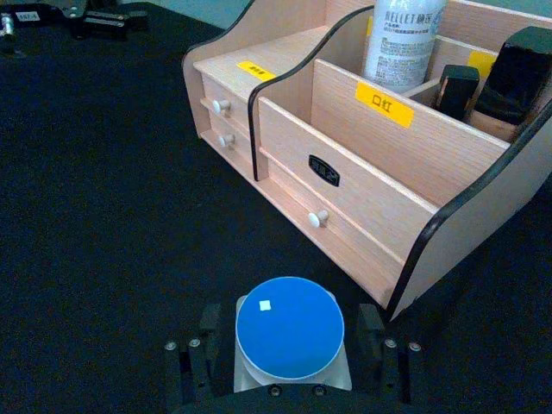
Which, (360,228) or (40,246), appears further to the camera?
(40,246)

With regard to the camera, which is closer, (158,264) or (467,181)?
(467,181)

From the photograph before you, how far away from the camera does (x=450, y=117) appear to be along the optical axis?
0.20 meters

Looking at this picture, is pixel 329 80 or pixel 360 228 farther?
pixel 329 80

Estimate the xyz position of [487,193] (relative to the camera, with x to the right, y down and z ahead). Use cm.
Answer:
(11.6, -0.7, 18.3)

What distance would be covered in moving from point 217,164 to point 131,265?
0.444 ft

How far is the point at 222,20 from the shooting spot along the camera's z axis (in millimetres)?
645

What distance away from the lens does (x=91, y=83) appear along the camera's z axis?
1.623 feet

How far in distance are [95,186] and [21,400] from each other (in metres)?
0.19

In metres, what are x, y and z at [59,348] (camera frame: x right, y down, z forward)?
(-0.141, 0.092, 0.220)

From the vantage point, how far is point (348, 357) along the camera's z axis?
0.21m

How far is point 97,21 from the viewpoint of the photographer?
33.0 centimetres

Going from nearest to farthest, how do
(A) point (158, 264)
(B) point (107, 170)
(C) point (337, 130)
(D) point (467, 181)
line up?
1. (D) point (467, 181)
2. (A) point (158, 264)
3. (C) point (337, 130)
4. (B) point (107, 170)

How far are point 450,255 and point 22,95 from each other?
1.855 ft

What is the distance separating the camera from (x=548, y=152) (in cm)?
22.2

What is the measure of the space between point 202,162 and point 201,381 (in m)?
0.26

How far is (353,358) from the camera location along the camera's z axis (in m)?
0.21

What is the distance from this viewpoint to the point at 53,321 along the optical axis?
233mm

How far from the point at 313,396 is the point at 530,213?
27.8 cm

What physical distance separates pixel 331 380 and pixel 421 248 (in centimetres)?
7.6

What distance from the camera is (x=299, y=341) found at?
0.509ft

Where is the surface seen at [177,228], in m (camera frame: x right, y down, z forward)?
(-0.083, 0.018, 0.291)

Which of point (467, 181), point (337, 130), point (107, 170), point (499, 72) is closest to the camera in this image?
point (499, 72)
